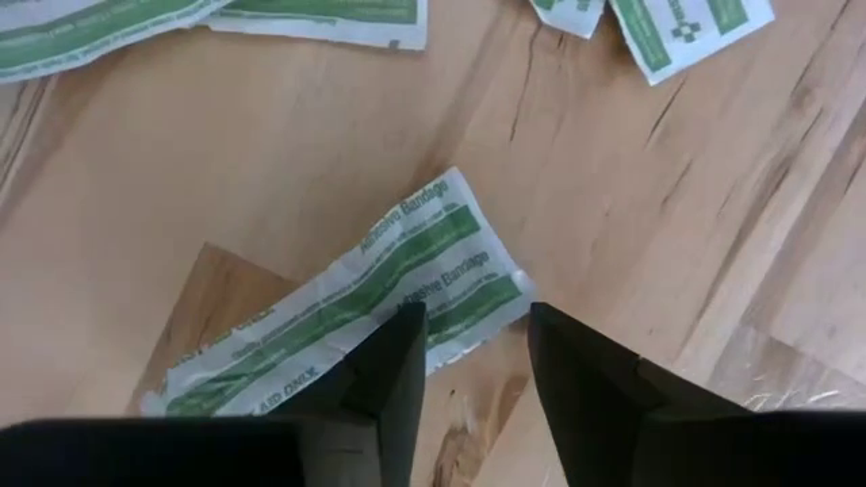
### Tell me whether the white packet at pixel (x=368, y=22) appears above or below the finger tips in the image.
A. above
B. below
A

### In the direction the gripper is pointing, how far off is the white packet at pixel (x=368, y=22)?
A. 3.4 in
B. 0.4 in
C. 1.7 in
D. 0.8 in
B

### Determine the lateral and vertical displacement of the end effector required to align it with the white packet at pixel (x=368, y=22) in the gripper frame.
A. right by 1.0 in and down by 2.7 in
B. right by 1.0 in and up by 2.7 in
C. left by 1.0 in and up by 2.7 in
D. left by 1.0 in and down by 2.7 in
C

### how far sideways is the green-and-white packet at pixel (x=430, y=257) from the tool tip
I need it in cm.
Left by 1.2 cm.

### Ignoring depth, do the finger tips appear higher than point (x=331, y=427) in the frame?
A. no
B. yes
B

